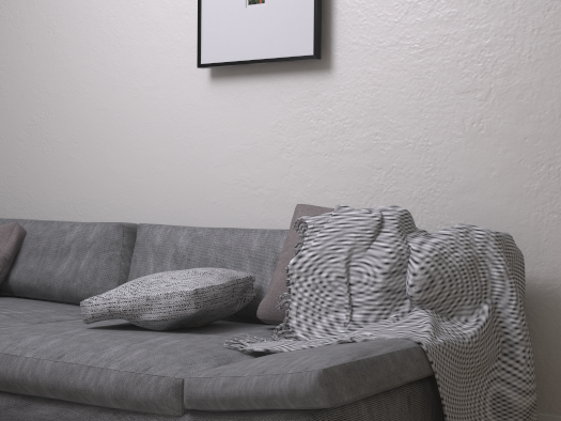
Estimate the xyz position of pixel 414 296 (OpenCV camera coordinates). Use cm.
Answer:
(36, 24, 256)

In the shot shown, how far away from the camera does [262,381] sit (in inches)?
82.8

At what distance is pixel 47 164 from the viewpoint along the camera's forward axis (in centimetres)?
440

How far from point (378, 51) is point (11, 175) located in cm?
207

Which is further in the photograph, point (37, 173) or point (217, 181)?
point (37, 173)

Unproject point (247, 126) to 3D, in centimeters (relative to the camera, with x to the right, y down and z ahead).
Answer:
(-12, -32, 366)

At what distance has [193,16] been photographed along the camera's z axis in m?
3.83

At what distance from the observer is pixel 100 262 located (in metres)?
3.62

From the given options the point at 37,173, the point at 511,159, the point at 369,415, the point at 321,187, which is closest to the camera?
the point at 369,415

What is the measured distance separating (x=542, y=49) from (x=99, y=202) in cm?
210

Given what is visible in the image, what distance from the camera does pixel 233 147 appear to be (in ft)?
12.1

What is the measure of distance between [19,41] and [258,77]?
1441mm

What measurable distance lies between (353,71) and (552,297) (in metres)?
1.08

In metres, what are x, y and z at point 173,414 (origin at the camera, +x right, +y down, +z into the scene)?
(-0.25, 0.48, 2.28)

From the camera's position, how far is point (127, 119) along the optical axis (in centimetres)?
407

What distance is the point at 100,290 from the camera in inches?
142

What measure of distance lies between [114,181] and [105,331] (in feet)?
4.54

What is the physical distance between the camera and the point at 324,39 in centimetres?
342

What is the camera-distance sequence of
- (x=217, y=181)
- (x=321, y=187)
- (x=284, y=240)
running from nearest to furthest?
1. (x=284, y=240)
2. (x=321, y=187)
3. (x=217, y=181)

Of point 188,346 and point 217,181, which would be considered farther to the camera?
point 217,181

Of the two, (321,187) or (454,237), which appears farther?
(321,187)

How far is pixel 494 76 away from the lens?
9.83 feet

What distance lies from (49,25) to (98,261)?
132 centimetres
